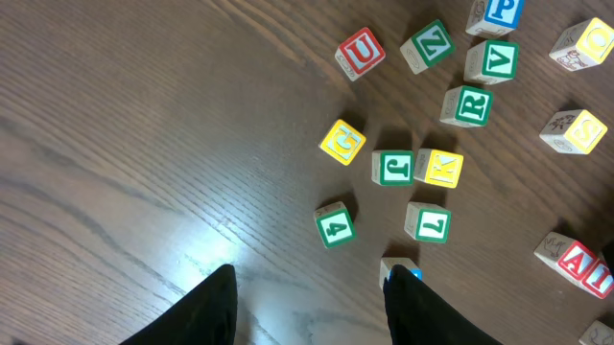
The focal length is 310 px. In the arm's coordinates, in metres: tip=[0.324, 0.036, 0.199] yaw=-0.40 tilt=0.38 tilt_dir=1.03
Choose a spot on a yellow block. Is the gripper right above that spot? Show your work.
Yellow block: pixel (343, 140)
Going straight down, the gripper lands at: (296, 190)
Error right in the picture ≈ 0.039 m
Error up in the picture ≈ 0.048 m
Picture right, in the arm's axes = (cos(yaw), sin(yaw)) = (cos(-0.40), sin(-0.40)) = (0.921, -0.389)
Picture up, in the arm's axes = (-sin(yaw), cos(yaw)) = (0.389, 0.921)
Move = error right * picture right + error up * picture up = 0.039 * (0.921, -0.389) + 0.048 * (0.389, 0.921) = (0.055, 0.029) m
Target = tip + move = (0.324, 0.036) + (0.055, 0.029) = (0.379, 0.065) m
Distance to move = sqrt(0.055^2 + 0.029^2) = 0.062 m
Lined up (within 0.02 m)? 0.062 >= 0.02, so no
